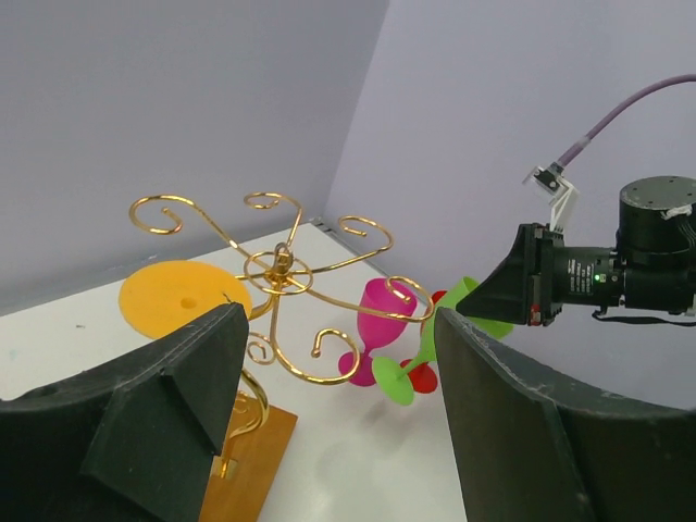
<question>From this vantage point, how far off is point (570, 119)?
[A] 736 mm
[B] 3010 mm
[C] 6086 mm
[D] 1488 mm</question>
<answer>A</answer>
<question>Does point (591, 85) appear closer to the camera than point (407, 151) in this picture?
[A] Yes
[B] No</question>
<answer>A</answer>
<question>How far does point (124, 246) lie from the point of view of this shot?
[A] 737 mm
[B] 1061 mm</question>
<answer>A</answer>
